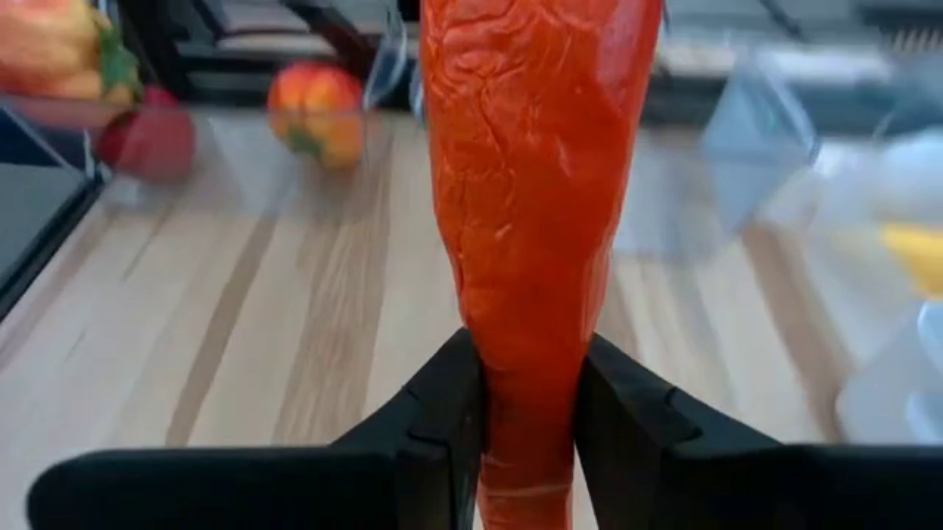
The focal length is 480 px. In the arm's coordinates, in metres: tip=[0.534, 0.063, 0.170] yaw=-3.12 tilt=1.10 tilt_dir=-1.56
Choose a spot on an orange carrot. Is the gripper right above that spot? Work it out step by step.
Orange carrot: pixel (535, 64)
Going straight down, the gripper lands at: (523, 349)
Offset right in the image ≈ -0.004 m
Offset up in the image ≈ 0.004 m
Image right, in the arm's axes = (cos(yaw), sin(yaw)) = (cos(-3.12), sin(-3.12)) = (-1.000, -0.022)
Image up, in the arm's axes = (-sin(yaw), cos(yaw)) = (0.022, -1.000)
Move = offset right * image right + offset up * image up = -0.004 * (-1.000, -0.022) + 0.004 * (0.022, -1.000) = (0.004, -0.004) m
New position = tip + move = (0.534, 0.063) + (0.004, -0.004) = (0.538, 0.059) m
Length of the move = sqrt(0.004^2 + (-0.004)^2) = 0.006 m
Lined up (within 0.02 m)? 0.006 < 0.02, so yes
